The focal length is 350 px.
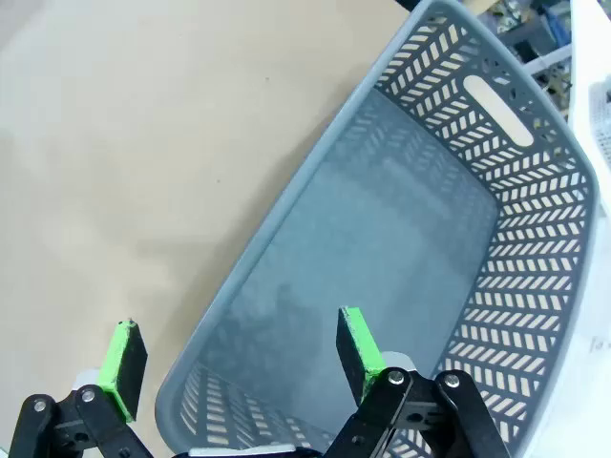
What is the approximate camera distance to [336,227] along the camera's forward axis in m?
0.267

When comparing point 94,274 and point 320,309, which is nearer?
point 94,274

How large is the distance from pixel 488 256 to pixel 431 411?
0.267 metres

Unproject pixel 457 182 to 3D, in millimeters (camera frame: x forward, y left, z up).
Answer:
(313, -149, 53)

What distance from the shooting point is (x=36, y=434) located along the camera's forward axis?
2.39 inches

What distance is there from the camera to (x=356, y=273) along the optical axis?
0.882 feet

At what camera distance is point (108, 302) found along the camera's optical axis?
0.690 ft

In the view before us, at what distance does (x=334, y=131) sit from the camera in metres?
0.142

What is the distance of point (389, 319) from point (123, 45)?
31.8 centimetres

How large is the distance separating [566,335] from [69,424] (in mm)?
277

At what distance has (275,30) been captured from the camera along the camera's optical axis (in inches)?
10.71

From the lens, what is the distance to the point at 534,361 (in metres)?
0.200

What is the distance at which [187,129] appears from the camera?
9.46 inches

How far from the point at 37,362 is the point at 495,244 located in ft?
1.355

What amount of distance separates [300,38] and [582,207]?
29.3 cm

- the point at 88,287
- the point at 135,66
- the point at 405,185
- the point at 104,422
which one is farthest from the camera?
the point at 405,185

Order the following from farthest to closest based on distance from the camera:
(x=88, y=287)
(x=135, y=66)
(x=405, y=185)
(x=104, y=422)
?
(x=405, y=185) > (x=135, y=66) > (x=88, y=287) > (x=104, y=422)

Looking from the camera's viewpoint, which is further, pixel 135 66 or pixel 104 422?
pixel 135 66

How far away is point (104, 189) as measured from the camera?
21.6 cm

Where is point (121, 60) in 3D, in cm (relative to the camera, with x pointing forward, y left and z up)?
(22.7, 14.8, 14.3)

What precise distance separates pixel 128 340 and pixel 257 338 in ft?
0.451

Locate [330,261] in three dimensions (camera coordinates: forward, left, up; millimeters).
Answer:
(263, -19, -19)
